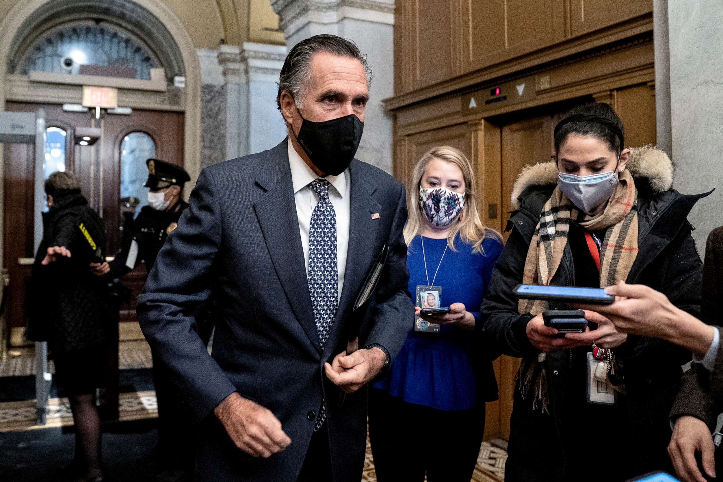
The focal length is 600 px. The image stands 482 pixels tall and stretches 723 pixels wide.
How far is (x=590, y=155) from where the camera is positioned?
71.0 inches

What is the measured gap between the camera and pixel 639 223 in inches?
70.4

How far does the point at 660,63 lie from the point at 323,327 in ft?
6.47

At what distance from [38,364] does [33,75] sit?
4.41m

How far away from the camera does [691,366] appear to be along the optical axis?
142 centimetres

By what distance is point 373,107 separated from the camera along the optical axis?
192 inches

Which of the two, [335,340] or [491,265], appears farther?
[491,265]

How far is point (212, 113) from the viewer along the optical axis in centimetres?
802

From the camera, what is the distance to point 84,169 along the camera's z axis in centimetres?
778

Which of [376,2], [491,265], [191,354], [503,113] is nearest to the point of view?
[191,354]

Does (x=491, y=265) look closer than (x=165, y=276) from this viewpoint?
No

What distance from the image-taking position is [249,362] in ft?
4.77

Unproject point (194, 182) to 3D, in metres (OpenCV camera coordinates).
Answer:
(-2.29, -0.80, 8.24)

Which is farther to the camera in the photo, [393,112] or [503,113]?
[393,112]

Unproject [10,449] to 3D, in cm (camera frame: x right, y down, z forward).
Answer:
(-237, 140, 404)

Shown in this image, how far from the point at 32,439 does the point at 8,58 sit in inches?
200

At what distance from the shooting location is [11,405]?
514 cm

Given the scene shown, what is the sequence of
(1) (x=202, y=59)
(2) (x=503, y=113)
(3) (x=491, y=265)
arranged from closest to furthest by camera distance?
(3) (x=491, y=265) → (2) (x=503, y=113) → (1) (x=202, y=59)

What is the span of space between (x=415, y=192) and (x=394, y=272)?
81 cm

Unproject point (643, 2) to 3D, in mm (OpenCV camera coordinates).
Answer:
(1368, -1159, 2935)

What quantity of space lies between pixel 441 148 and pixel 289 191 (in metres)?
1.07

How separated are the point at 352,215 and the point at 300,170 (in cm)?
18

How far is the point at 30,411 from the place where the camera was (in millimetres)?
4963
